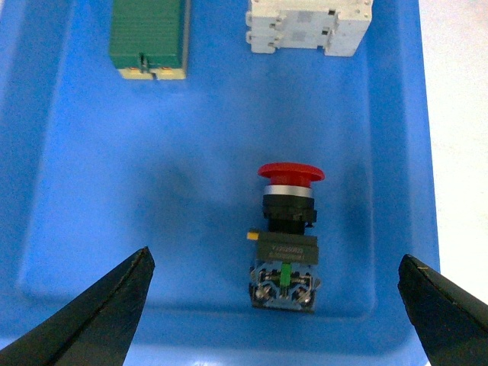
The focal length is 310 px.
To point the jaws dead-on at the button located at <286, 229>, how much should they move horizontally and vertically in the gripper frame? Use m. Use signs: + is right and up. [0.013, -0.028]
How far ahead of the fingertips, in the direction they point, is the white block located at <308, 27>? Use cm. 14.2
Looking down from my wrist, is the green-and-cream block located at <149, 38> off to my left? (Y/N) Y.
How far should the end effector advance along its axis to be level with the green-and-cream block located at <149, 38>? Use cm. 12.8
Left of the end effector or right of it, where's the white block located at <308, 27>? right
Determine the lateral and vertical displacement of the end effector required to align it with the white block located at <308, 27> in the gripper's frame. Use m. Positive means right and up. [0.033, 0.061]
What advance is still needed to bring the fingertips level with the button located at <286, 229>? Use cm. 4.8
